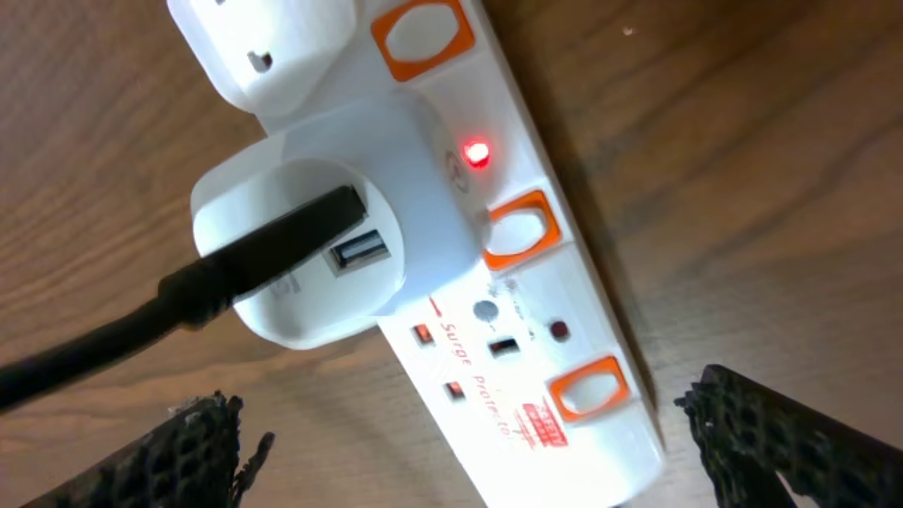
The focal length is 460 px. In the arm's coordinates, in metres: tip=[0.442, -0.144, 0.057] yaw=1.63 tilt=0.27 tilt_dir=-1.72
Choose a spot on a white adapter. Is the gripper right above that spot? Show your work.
White adapter: at (374, 147)
Where the gripper would land: (488, 315)
Gap right in the image ≈ -0.017 m
Gap up in the image ≈ 0.054 m
Image right, in the arm's axes = (cos(yaw), sin(yaw)) = (cos(1.63), sin(1.63)) = (-0.059, 0.998)
Image up, in the arm's axes = (-sin(yaw), cos(yaw)) = (-0.998, -0.059)
Move = gap right × image right + gap up × image up = -0.017 × (-0.059, 0.998) + 0.054 × (-0.998, -0.059) = (-0.053, -0.020) m
New position = tip + move = (0.442, -0.144) + (-0.053, -0.020) = (0.389, -0.164) m
Length of the move = √((-0.053)² + (-0.020)²) = 0.057 m
Lined up (within 0.02 m)? 0.057 ≥ 0.02, so no
